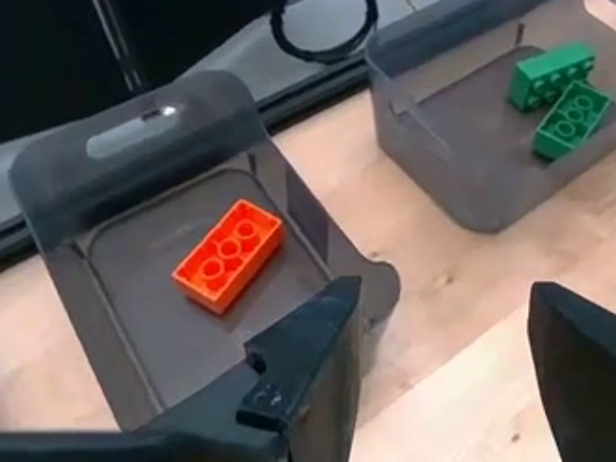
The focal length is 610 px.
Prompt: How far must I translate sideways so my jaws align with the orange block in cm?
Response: 10.8 cm to the left

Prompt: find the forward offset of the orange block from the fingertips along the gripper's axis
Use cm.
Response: 23.7 cm

